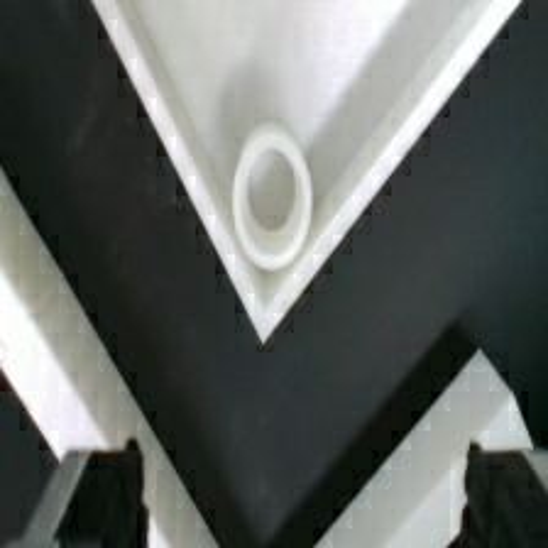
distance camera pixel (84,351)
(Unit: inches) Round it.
7
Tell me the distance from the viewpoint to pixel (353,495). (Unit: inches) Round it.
9
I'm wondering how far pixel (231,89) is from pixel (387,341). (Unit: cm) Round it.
11
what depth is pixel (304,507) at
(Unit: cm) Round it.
22
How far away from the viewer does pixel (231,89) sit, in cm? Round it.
18
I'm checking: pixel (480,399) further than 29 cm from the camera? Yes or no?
No.
